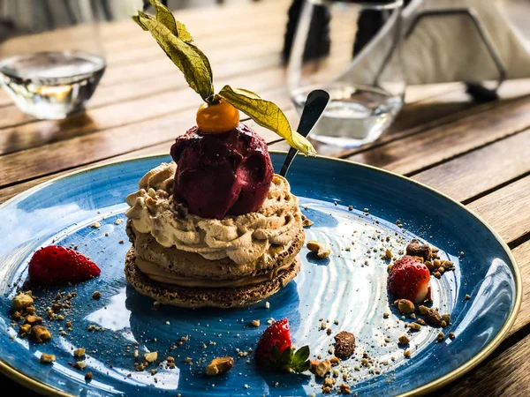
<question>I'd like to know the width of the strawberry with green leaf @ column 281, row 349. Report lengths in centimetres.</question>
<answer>~2.5 centimetres</answer>
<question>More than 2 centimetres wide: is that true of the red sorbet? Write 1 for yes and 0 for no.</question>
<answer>1</answer>
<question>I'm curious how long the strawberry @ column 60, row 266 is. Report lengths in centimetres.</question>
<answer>~3.4 centimetres</answer>
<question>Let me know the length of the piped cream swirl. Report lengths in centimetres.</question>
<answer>~8.5 centimetres</answer>
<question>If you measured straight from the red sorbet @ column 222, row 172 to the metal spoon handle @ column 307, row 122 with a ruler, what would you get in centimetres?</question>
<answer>~11.7 centimetres</answer>
